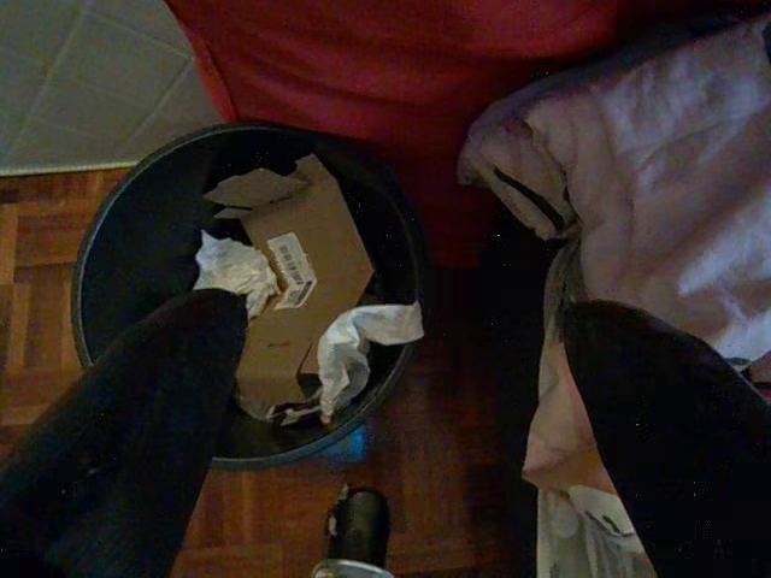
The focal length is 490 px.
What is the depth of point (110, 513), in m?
0.057
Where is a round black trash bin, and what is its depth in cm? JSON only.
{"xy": [140, 246], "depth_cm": 42.5}
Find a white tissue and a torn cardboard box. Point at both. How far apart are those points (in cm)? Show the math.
White tissue: at (231, 265), depth ≈ 51.1 cm
Torn cardboard box: at (295, 217), depth ≈ 47.5 cm
Difference across the image ≈ 8.7 cm
Depth difference = 51.1 - 47.5 = 3.6 cm
Total distance = √(difference across the image² + depth difference²) = √(8.7² + 3.6²) = 9.4 cm
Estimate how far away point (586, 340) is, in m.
0.095
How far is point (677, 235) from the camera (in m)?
0.254
